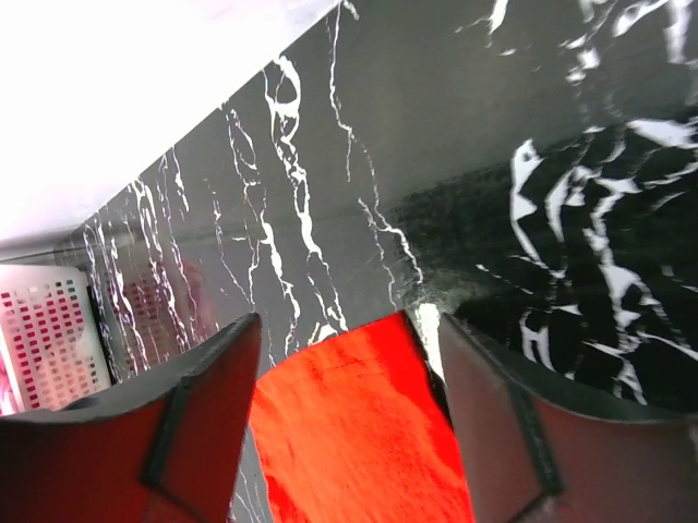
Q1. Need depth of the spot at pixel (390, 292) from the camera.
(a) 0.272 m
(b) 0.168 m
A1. (b) 0.168 m

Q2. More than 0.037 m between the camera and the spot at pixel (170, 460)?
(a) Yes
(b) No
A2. (a) Yes

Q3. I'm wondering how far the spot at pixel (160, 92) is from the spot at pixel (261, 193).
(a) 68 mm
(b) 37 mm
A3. (a) 68 mm

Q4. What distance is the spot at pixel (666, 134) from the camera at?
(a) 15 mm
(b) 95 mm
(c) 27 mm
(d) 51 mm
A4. (b) 95 mm

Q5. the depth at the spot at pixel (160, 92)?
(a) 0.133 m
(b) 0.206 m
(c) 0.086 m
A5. (b) 0.206 m

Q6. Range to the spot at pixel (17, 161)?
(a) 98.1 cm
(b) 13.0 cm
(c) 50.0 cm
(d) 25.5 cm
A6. (d) 25.5 cm

